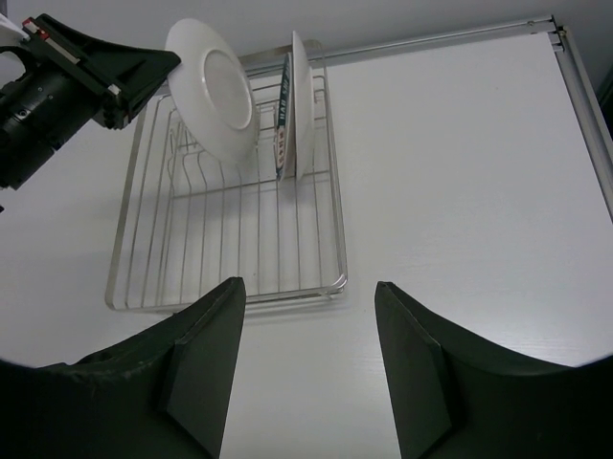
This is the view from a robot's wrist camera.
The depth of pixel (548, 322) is 445mm.
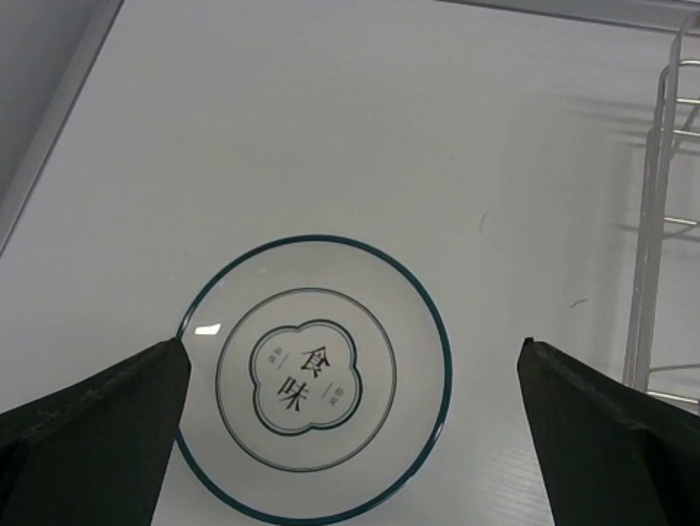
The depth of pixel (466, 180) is 404mm.
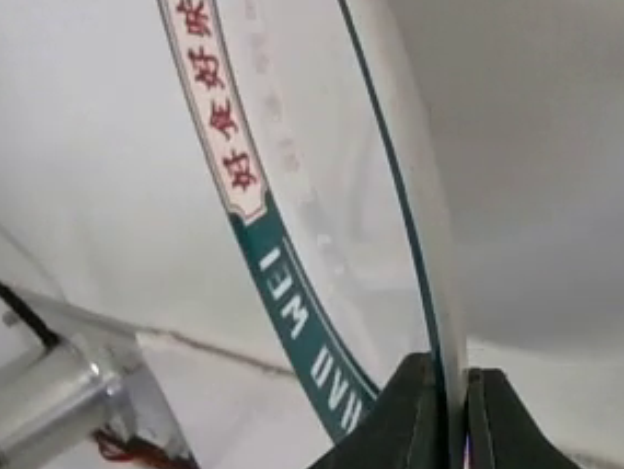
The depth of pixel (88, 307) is 556mm.
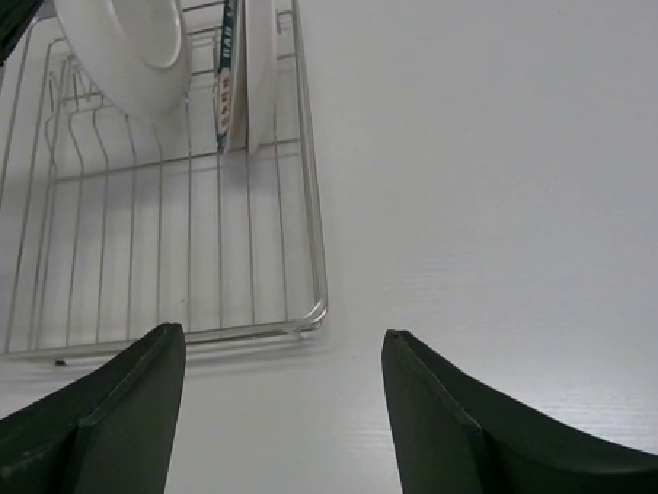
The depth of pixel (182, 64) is 472mm.
